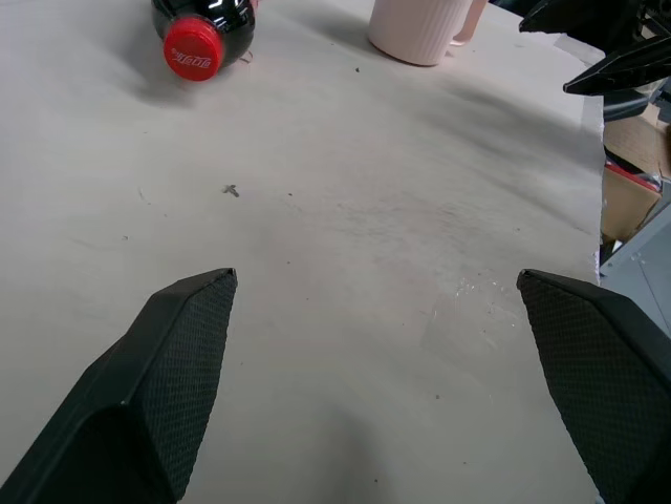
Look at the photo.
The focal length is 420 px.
> The point at column 226, row 235 and the point at column 296, row 106: which one is nearer to the camera? Reply in plain English.
The nearer to the camera, of the point at column 226, row 235 and the point at column 296, row 106, is the point at column 226, row 235.
> Roughly how much farther back than the point at column 288, row 301 is the point at column 576, row 255? [inches] Reply in plain English.
The distance from the camera to the point at column 576, row 255 exceeds that to the point at column 288, row 301 by 2.5 in.
> Say the depth of the point at column 181, row 106. [inches] Reply in plain English.
Measured from the camera, the point at column 181, row 106 is 8.5 in away.
> Estimate the distance between the camera and the point at column 291, row 167. [inches] Reply in plain English.
The distance between the lens and the point at column 291, row 167 is 8.1 in.
> How far is the point at column 181, row 106 from the point at column 118, row 41? [inches] Reply in plain English.
As the crow flies, the point at column 181, row 106 to the point at column 118, row 41 is 2.9 in.
> what is distance of the point at column 118, row 41 to the camera
[inches] Reply in plain English.
The range from the camera to the point at column 118, row 41 is 9.6 in.
